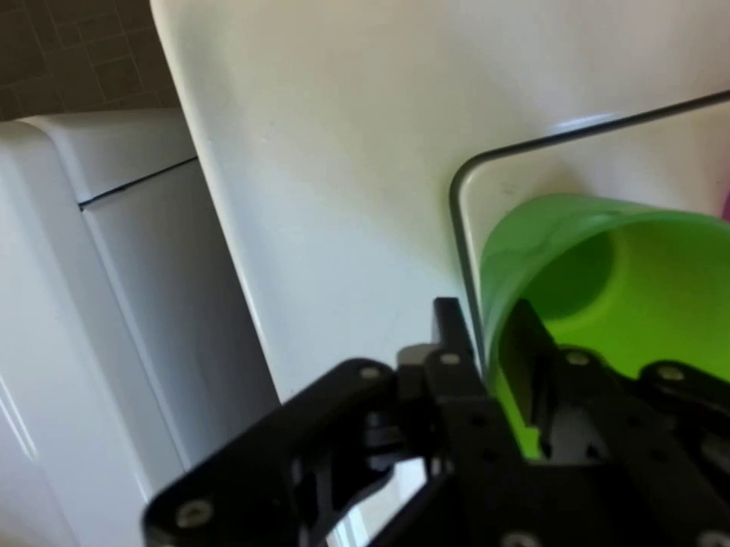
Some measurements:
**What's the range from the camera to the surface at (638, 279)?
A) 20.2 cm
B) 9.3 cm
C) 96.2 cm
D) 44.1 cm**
A

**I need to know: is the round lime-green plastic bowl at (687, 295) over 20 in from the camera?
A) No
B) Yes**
A

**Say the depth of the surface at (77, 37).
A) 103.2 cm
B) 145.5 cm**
A

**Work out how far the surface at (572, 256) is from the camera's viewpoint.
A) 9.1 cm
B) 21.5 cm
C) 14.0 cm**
B

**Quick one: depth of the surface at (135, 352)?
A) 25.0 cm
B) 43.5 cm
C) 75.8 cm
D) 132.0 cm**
A

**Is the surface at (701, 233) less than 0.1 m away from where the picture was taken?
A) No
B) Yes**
A

